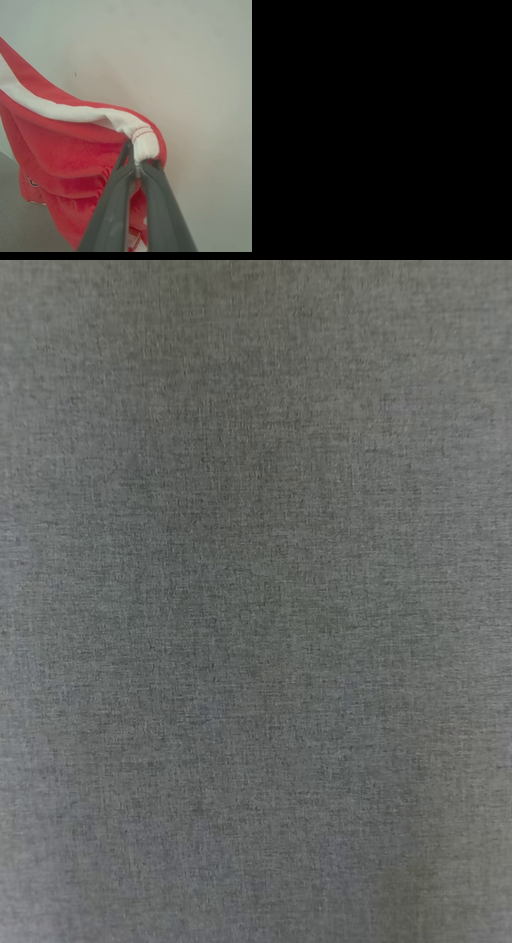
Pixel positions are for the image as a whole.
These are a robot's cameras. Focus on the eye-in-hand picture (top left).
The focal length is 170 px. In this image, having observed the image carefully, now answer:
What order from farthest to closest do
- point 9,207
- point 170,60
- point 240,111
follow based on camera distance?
1. point 9,207
2. point 170,60
3. point 240,111

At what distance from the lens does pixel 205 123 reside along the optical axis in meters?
0.247

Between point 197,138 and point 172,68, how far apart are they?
114 mm

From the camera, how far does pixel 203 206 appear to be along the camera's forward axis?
284mm

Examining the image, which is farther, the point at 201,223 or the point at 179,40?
the point at 201,223

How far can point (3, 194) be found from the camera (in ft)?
1.254

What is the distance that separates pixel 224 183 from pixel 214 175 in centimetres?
1.8

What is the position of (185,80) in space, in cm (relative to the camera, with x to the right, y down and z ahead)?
(8.7, -6.7, 25.2)

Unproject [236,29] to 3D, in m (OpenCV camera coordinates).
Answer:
(0.129, -0.114, 0.195)

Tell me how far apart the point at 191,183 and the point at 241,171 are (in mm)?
86

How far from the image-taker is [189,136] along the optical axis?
0.883ft

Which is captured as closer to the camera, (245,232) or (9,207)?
(245,232)

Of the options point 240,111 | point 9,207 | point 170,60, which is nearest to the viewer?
point 240,111

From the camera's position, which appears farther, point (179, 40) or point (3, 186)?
point (3, 186)

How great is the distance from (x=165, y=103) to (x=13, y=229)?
0.347 m

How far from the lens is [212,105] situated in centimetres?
23.5

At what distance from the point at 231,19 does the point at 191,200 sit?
282mm

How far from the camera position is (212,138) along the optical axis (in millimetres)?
245

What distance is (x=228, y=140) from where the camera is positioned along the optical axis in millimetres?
231

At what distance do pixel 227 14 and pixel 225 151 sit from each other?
0.574 ft

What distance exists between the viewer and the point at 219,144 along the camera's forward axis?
0.241 meters

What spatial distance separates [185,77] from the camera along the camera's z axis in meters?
0.250

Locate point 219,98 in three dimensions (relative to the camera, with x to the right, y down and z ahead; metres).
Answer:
(0.128, -0.038, 0.226)
